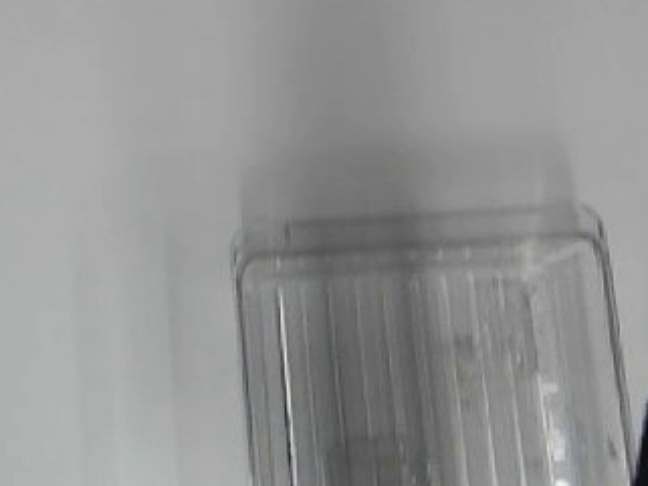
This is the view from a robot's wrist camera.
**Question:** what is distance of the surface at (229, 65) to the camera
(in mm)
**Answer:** 406 millimeters

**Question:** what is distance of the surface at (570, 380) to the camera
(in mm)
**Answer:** 403 millimeters

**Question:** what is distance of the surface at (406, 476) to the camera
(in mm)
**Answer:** 393 millimeters

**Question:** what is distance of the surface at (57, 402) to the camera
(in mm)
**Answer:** 384 millimeters

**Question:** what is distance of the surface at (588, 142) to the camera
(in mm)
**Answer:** 416 millimeters

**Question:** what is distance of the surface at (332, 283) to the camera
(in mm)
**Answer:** 399 millimeters

